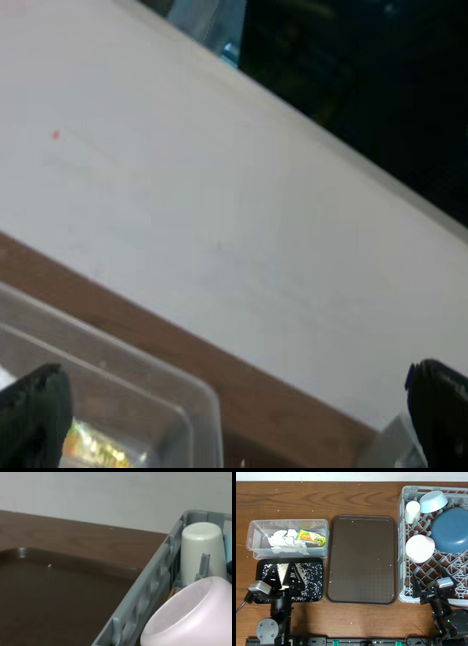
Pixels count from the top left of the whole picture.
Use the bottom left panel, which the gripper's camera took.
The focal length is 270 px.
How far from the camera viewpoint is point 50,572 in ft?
1.58

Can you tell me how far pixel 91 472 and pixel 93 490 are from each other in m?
0.04

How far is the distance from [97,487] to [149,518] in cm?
14.4

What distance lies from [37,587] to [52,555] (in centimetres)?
9.2

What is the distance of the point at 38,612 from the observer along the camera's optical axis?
388mm

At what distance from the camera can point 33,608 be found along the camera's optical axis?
0.40 metres

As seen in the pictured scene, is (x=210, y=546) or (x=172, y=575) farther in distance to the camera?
(x=172, y=575)

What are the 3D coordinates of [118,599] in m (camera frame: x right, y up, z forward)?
(0.005, -0.062, 0.408)

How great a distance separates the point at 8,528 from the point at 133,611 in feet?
1.65

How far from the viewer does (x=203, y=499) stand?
1.846 ft

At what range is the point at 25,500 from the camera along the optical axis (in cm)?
75.0

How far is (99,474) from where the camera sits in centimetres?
63.4

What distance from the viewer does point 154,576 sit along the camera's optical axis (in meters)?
0.31

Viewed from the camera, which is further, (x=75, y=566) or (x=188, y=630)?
(x=75, y=566)

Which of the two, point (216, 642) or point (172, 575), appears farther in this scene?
point (172, 575)

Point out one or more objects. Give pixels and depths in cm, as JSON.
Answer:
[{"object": "pink bowl", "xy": [203, 631], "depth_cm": 19.3}]

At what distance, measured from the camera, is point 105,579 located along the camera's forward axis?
45.7cm

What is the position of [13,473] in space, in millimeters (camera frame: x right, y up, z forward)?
(-253, 215, 726)
